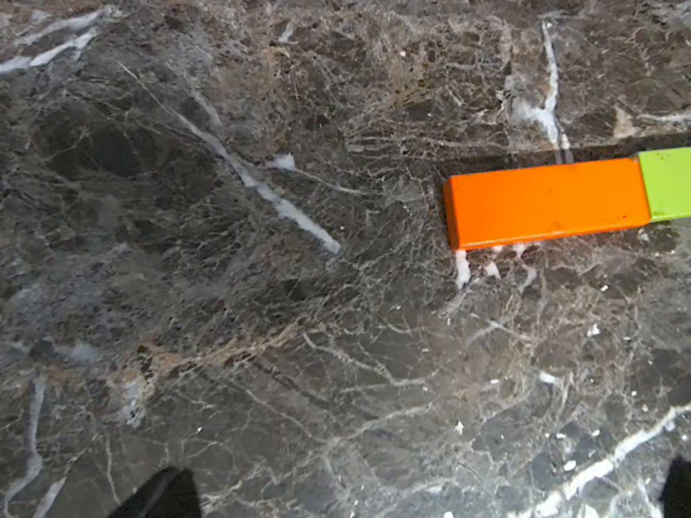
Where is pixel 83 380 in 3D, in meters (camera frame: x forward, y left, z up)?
(0.211, 0.092, -0.039)

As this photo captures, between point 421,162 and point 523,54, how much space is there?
7.4 centimetres

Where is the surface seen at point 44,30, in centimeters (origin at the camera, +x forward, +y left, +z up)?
(22.3, 12.0, 8.9)

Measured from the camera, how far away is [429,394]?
0.214 m

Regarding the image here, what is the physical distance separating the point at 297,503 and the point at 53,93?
7.00 inches

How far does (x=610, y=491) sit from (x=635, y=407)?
0.034 m

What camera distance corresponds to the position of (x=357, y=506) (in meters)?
0.210

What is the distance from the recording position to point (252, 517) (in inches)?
8.20

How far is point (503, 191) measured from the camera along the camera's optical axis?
8.21 inches

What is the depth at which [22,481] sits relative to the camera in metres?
0.207

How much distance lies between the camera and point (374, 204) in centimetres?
22.1

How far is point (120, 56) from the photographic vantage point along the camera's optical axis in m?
0.223

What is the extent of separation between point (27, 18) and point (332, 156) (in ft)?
0.438

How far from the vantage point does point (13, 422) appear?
0.686 ft

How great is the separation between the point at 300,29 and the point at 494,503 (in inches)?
8.03

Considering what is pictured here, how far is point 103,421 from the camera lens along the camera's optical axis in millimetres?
210

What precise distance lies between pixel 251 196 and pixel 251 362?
6.1 cm

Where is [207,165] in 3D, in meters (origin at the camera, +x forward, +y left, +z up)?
(0.220, 0.054, 0.037)
